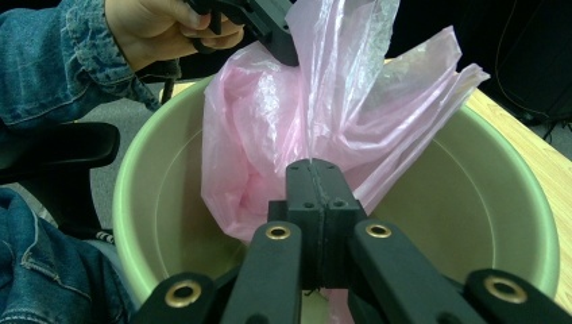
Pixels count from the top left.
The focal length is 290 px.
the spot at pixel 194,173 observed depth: 21.6 cm
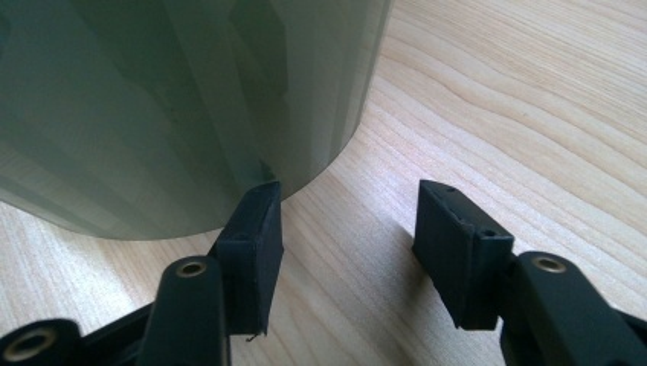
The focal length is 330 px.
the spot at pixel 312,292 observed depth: 10.2 cm
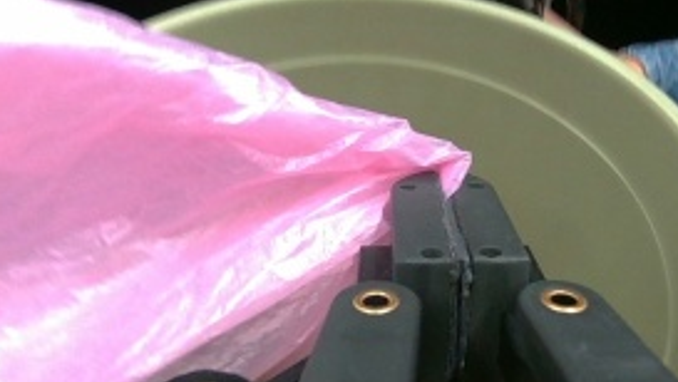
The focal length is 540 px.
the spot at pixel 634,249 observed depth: 17.9 cm
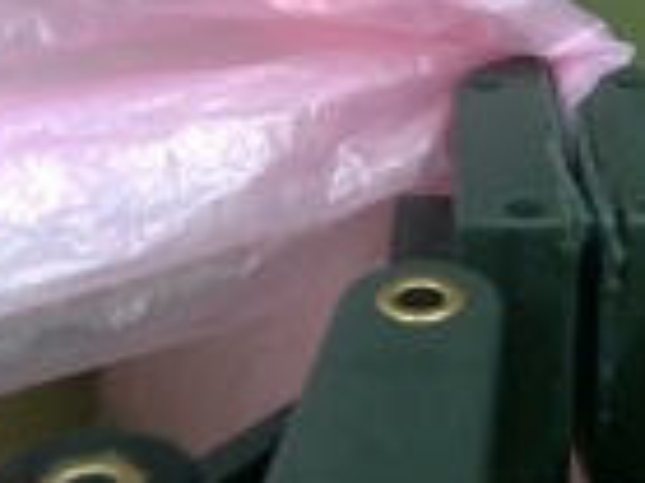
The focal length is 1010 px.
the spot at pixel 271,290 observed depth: 12.8 cm
